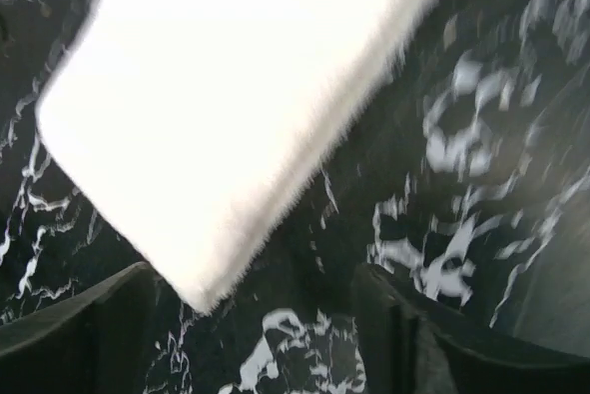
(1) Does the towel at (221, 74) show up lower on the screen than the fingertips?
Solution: no
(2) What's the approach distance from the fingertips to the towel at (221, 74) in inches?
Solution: ~4.1 inches
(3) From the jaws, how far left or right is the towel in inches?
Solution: left 0.6 inches
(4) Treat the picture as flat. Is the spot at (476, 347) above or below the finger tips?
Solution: below
